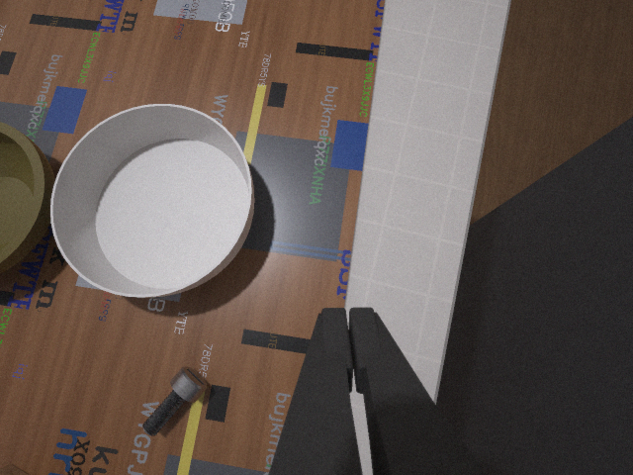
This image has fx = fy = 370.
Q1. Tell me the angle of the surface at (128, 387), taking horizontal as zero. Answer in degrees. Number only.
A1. 0

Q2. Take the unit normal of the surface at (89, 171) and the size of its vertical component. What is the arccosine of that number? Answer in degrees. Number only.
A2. 78

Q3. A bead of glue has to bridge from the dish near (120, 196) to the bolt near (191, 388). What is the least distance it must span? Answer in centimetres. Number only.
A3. 3.4

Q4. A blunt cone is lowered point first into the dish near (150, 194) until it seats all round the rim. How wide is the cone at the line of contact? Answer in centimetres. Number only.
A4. 9.1

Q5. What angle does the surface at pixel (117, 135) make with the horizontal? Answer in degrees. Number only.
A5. 81

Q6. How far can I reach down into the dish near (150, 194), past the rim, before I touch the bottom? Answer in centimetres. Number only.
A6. 2.5

